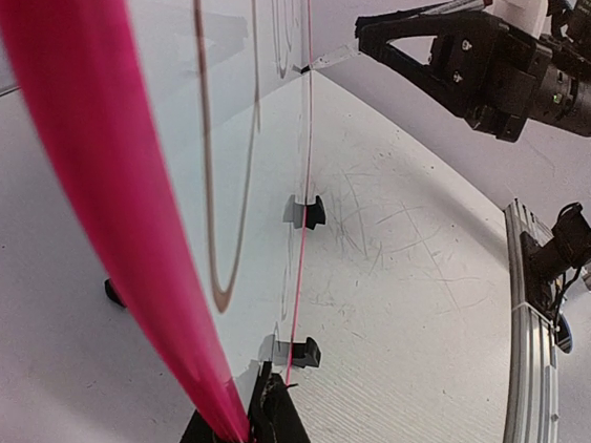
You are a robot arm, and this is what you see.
1. Where do I need to move, side to side and up and down, to be pointing at the marker seen at [477, 1]? Use a full sentence.
In its own frame, the gripper should go toward the marker seen at [477, 1] by 13.7 cm right and 12.8 cm up.
2. Teleop check — nudging the hand 30 cm forward, would it still be short of the marker seen at [477, 1]?
no
